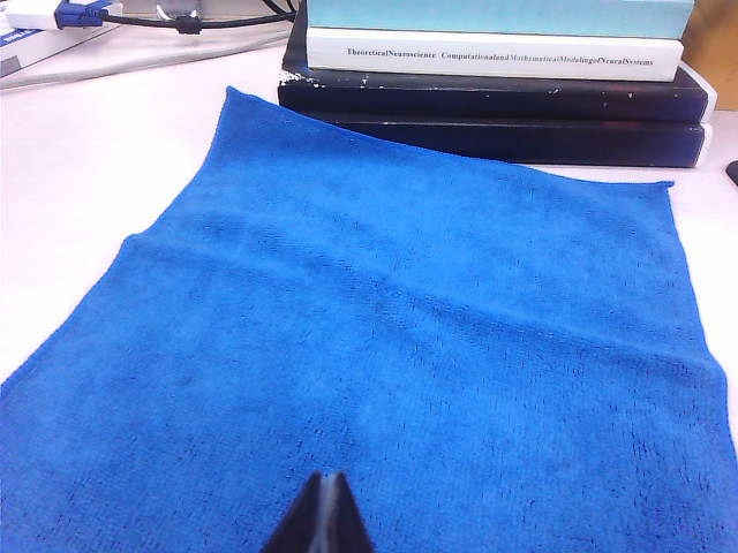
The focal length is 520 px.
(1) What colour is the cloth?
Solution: blue
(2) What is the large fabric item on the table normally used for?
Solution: wiping or drying things
(3) Give me the fingertip distance to the rag at [393, 347].
Solution: 0.155 meters away.
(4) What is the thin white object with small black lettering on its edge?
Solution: a book
